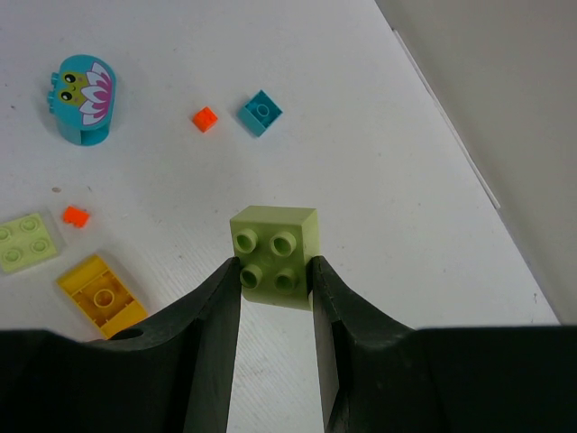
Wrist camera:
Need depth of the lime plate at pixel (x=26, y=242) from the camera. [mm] 239 mm
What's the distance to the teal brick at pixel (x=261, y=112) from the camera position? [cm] 36.2 cm
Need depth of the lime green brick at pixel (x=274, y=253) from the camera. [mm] 137 mm
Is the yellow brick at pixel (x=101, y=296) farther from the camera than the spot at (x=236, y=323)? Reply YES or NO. YES
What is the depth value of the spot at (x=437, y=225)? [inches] 18.8 in
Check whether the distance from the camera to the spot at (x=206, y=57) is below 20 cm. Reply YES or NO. NO
